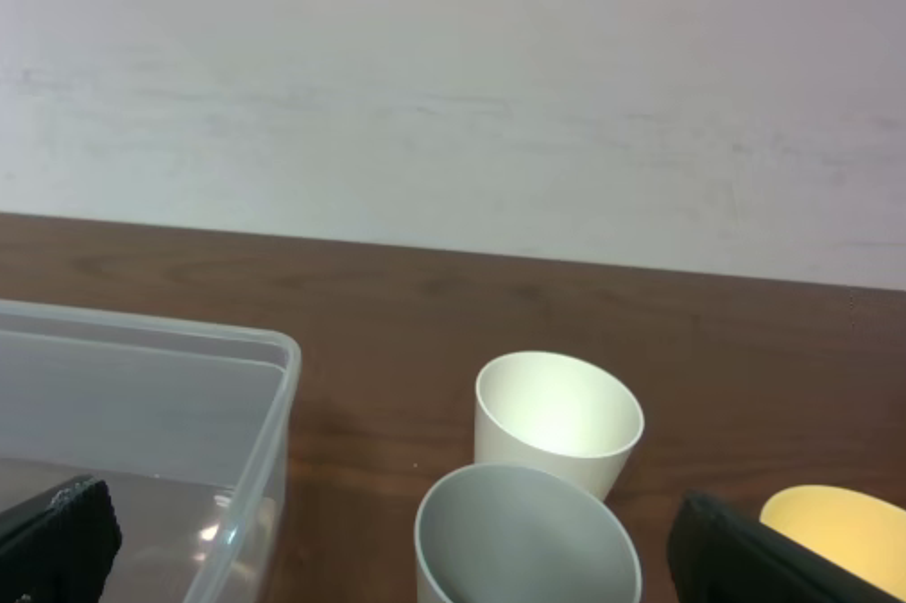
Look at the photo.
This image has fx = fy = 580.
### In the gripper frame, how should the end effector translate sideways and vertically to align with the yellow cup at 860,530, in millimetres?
182 right, then 93 down

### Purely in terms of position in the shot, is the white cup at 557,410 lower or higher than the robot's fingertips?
higher

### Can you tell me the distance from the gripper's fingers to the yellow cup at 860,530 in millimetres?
226

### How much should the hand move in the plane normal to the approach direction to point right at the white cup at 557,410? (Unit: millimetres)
90 right, then 98 down

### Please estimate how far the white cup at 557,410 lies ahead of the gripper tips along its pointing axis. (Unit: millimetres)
185

